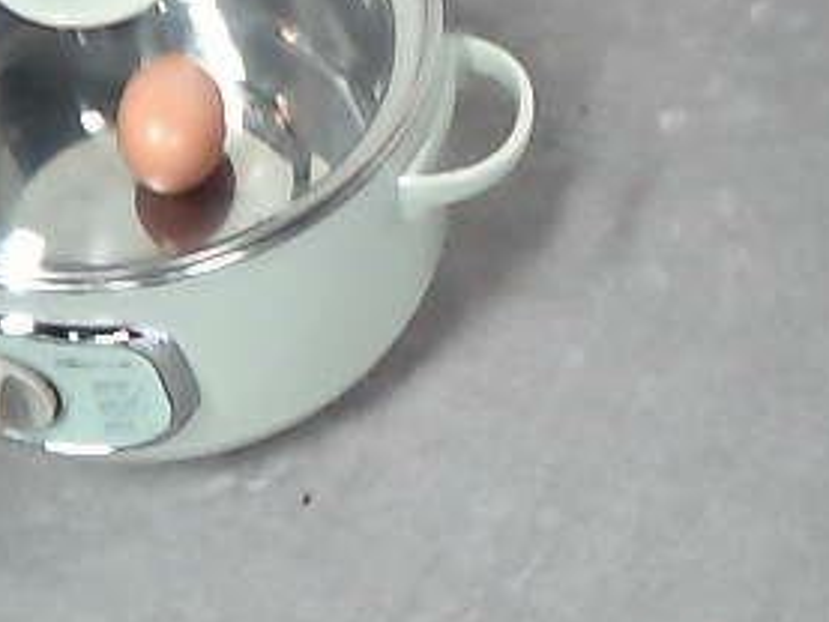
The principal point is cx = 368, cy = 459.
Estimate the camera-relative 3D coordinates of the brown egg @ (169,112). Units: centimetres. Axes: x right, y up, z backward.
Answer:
[-7.7, 13.4, -52.0]
